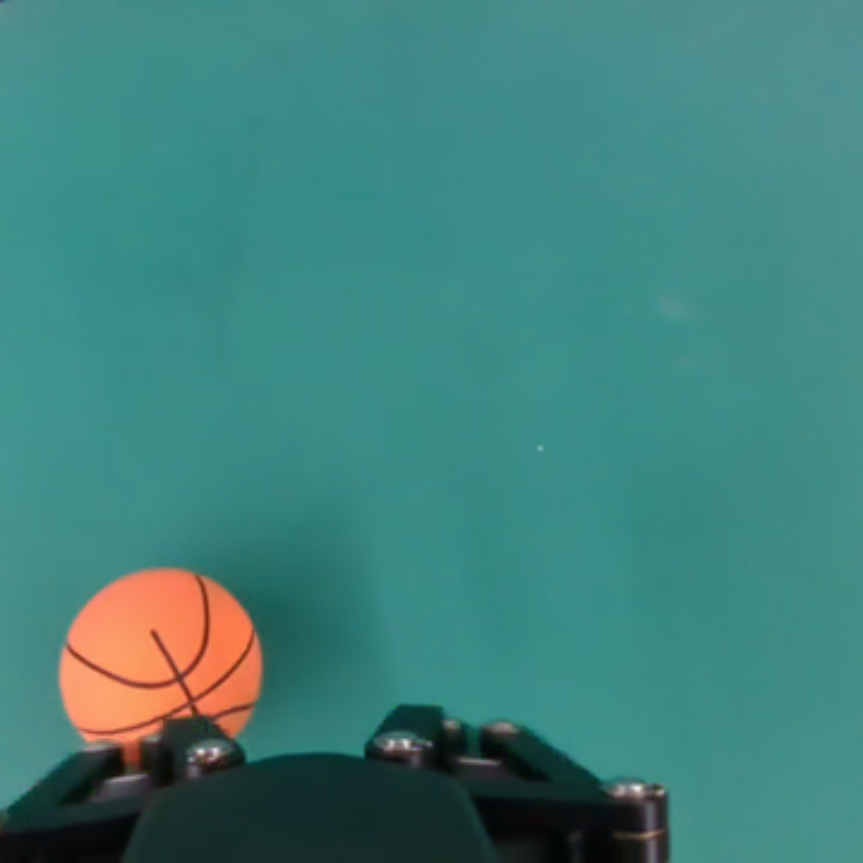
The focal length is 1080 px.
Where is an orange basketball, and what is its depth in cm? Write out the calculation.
Pixel: (159, 655)
Edges: (61, 660), (260, 647)
Apparent size = sqrt((260 - 61)^2 + (660 - 647)^2) = 199 px
Physical size ≈ 5.9 cm
Depth = focal length * physical size / apparent size = 1080 * 5.9 / 199 = 32.0 cm
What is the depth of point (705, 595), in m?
0.356
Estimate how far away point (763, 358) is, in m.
0.358
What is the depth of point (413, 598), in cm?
36.2
